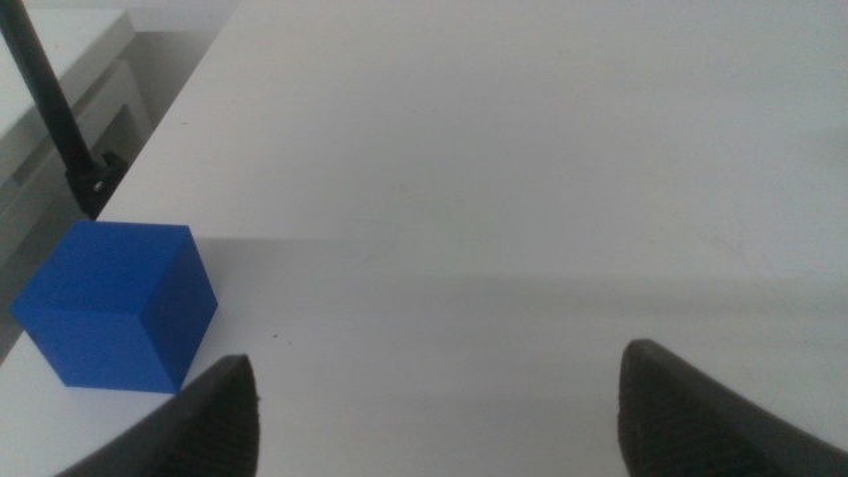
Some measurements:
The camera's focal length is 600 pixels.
Q: Check whether the blue cube near (117, 308) lies right of the TCP. (yes/no)
A: no
Q: How far forward until the jaws are level with the blue cube near (117, 308)? Round it.
A: 9 cm
